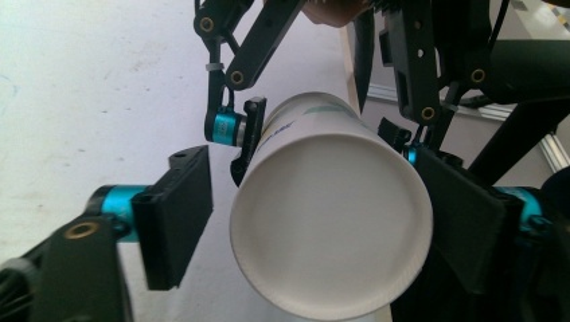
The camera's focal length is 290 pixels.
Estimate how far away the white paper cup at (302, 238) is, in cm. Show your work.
Actual span ≈ 5.1 cm
Endpoints: (255, 288), (389, 147)
Span in the image = sqrt((389 - 255)^2 + (288 - 147)^2) = 195 px
Depth = focal length * actual span / span in the image = 290 * 5.1 / 195 = 7.6 cm
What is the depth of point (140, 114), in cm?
25.7
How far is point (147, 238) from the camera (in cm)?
7.2
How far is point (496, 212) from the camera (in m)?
0.067
